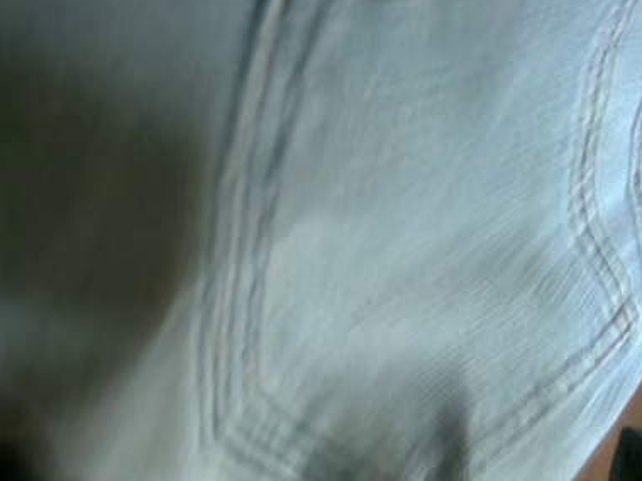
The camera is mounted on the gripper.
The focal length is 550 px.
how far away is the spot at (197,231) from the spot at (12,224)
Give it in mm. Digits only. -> 32
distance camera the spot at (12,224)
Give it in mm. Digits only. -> 84
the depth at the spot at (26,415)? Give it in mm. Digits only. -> 92
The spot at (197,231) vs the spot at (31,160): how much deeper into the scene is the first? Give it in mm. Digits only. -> 23
